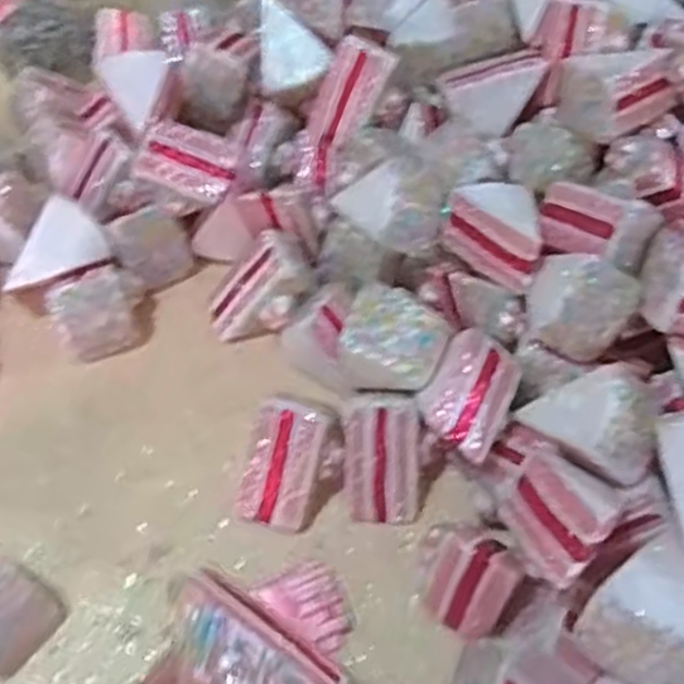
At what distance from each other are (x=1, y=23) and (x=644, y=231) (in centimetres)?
77.0

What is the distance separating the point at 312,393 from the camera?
2.214 feet

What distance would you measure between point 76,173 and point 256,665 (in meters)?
0.541

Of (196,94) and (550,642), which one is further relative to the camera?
(196,94)

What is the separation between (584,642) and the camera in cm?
48.9

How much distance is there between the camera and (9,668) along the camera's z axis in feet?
1.849

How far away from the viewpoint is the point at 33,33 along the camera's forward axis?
977 millimetres

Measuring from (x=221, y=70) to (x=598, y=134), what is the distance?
1.100 feet

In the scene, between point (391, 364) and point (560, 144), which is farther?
point (560, 144)

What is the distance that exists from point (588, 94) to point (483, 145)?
0.308ft

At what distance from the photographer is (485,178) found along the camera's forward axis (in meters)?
0.669

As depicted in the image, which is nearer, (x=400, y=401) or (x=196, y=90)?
(x=400, y=401)

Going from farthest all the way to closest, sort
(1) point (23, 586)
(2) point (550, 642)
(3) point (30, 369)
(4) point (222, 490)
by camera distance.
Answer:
(3) point (30, 369) → (4) point (222, 490) → (1) point (23, 586) → (2) point (550, 642)

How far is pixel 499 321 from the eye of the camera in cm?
62.4

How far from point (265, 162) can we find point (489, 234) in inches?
10.02

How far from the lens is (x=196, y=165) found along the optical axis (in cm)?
70.5

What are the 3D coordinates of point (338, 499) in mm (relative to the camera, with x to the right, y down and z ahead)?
(-1, 114, 627)

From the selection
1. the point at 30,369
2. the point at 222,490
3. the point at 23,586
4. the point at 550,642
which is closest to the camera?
the point at 550,642

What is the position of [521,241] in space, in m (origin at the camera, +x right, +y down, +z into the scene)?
(0.133, -0.074, 0.614)

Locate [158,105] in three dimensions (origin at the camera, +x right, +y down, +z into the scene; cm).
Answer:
(-16.0, -20.8, 74.6)

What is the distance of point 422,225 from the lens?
0.650 metres

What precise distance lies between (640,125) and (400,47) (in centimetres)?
24.1

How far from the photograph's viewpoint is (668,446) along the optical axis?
20.00 inches
